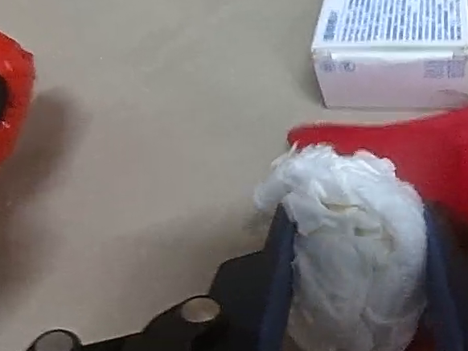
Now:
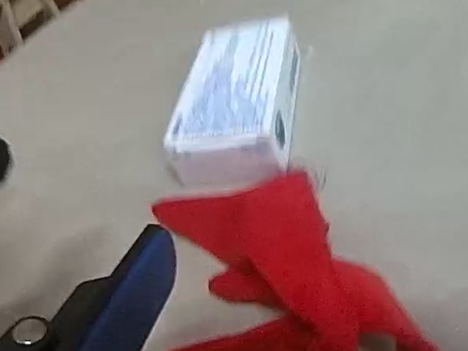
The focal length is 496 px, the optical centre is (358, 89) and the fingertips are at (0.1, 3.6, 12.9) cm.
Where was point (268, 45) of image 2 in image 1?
out of view
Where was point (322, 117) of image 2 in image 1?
out of view
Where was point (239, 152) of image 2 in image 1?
[422, 69]
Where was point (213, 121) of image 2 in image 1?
[385, 25]
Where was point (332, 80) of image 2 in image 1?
out of view
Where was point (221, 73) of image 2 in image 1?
out of view
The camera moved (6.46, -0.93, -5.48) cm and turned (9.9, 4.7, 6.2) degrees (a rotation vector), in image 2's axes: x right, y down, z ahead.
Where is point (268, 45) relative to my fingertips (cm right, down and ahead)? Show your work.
Match in image 1: out of view, so can't triangulate
Depth by eye: about 27.7 cm
Right of the camera = (x - centre x) * depth / focal length = (268 - 358) * 27.7 / 496 = -5.0 cm
Down from the camera = (y - centre y) * depth / focal length = (45 - 89) * 27.7 / 496 = -2.5 cm
Offset = (right, down, depth) - fingertips = (-5.0, -2.5, 27.7) - (0.1, 3.6, 12.9) = (-5.1, -6.1, 14.8) cm
Between the fingers? no
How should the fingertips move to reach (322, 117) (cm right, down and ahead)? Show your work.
Match in image 1: out of view, so can't triangulate
Depth by eye: about 26.9 cm
Right of the camera = (x - centre x) * depth / focal length = (322 - 358) * 26.9 / 496 = -2.0 cm
Down from the camera = (y - centre y) * depth / focal length = (117 - 89) * 26.9 / 496 = 1.5 cm
Offset = (right, down, depth) - fingertips = (-2.0, 1.5, 26.9) - (0.1, 3.6, 12.9) = (-2.1, -2.1, 14.0) cm
Between the fingers? no
